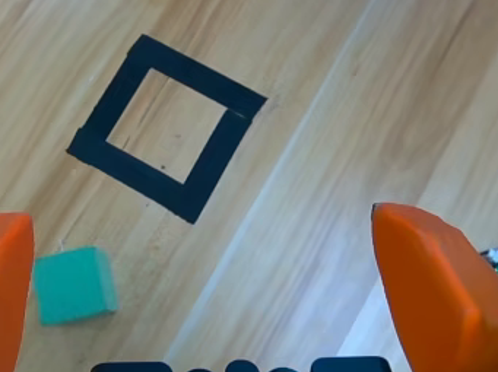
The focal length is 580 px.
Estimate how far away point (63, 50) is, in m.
0.42
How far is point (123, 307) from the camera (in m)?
0.37
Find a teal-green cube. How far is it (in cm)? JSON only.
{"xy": [73, 283], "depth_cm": 34.0}
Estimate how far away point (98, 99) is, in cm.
40.7
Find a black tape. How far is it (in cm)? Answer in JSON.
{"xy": [184, 199], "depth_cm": 38.6}
